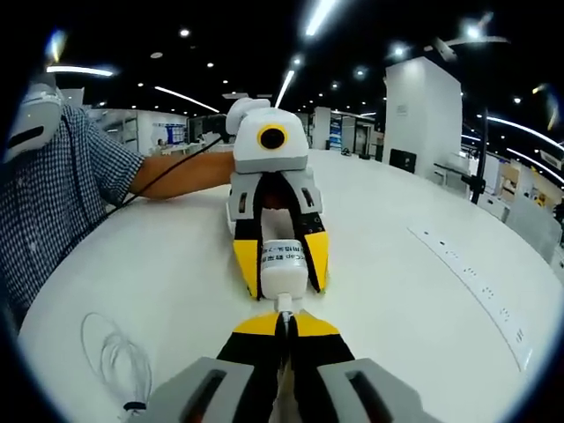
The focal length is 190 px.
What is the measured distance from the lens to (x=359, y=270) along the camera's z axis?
0.180 meters

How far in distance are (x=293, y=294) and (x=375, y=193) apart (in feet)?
1.333

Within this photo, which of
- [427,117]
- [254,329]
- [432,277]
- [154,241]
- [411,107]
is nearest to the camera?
[254,329]

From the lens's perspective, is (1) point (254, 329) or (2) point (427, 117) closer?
(1) point (254, 329)

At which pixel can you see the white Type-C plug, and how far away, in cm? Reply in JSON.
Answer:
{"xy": [284, 305], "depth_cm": 12.9}

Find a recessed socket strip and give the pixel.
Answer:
[473,275]

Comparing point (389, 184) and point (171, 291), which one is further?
point (389, 184)

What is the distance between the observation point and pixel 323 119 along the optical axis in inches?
215.89

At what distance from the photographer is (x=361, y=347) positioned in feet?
0.335

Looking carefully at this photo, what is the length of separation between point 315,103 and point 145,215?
6502mm

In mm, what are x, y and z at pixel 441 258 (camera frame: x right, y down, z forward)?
(221, 50, 189)

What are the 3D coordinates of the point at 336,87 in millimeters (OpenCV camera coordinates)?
(1430, -3771, 4036)

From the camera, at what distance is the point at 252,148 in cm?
17.5

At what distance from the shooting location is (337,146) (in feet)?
19.028

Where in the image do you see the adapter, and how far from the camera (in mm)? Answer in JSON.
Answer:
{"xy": [282, 267], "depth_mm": 132}

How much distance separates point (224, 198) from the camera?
357 mm

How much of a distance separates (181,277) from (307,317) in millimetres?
130

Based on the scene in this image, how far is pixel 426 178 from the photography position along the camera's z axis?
1.980m

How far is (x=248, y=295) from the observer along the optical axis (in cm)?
14.8

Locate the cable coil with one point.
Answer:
(115, 361)

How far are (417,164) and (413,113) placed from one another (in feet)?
2.494
